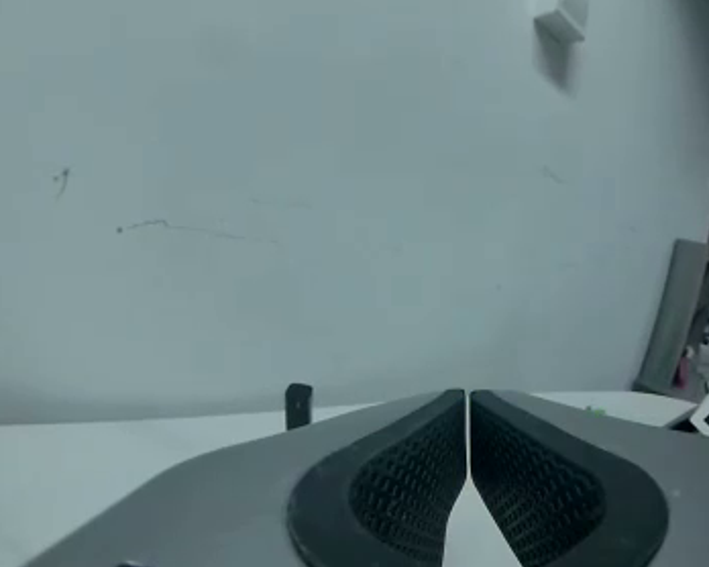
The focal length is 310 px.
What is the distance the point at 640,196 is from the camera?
53.4 centimetres

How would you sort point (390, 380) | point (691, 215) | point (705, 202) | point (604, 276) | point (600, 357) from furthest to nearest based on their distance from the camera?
point (705, 202) → point (691, 215) → point (600, 357) → point (604, 276) → point (390, 380)

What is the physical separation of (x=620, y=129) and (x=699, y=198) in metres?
1.08

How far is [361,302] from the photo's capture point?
0.35 metres

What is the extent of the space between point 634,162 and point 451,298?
1.991 ft

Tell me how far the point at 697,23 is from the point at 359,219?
1757 mm

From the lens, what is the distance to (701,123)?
64.8cm

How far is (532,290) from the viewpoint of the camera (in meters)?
0.46

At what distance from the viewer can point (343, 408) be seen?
0.35 metres

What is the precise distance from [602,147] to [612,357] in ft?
2.07

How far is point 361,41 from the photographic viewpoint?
0.852ft

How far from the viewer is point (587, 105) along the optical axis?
38.2 cm

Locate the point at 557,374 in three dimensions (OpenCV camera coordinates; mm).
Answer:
(424, 215, 566)

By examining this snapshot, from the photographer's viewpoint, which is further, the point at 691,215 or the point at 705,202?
the point at 705,202

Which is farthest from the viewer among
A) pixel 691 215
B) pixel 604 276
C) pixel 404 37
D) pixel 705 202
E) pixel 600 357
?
pixel 705 202

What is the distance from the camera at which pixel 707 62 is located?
58.0 centimetres

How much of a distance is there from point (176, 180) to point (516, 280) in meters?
0.45

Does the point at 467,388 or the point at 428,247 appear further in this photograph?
the point at 467,388

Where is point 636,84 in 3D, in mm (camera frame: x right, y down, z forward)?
(623, -465, 418)

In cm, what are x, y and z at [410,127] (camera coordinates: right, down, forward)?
(5.3, -16.9, 30.6)

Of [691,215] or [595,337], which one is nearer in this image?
[595,337]

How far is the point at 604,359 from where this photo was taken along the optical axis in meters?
0.67

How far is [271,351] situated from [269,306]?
0.158 feet
